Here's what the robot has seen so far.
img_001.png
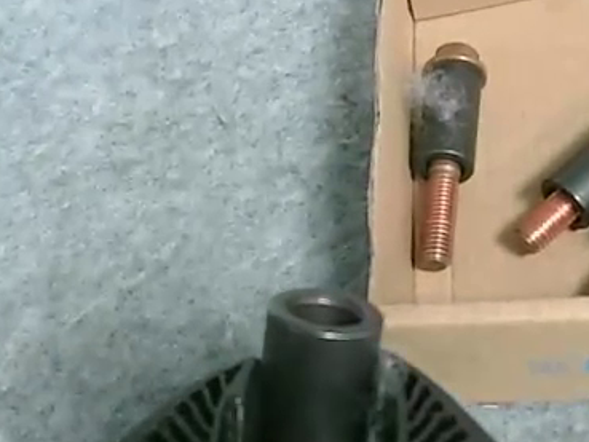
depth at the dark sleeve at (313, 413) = 11.4 cm
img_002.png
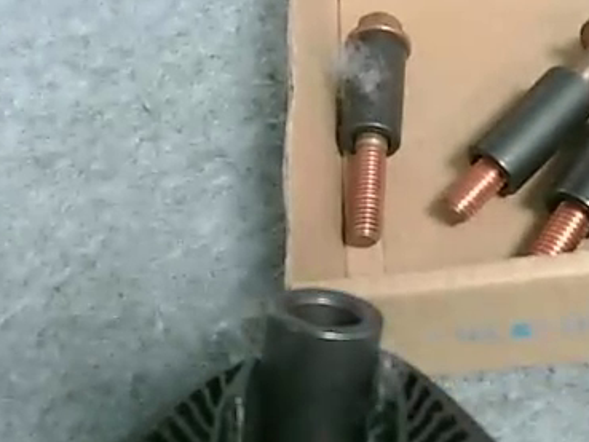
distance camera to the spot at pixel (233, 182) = 22.4 cm
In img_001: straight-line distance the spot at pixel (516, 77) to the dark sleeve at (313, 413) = 15.3 cm
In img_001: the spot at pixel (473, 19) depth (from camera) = 24.6 cm
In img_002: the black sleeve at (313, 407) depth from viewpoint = 11.3 cm
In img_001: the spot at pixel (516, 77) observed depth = 22.7 cm
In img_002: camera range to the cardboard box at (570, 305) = 13.7 cm
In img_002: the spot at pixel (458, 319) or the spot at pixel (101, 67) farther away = the spot at pixel (101, 67)
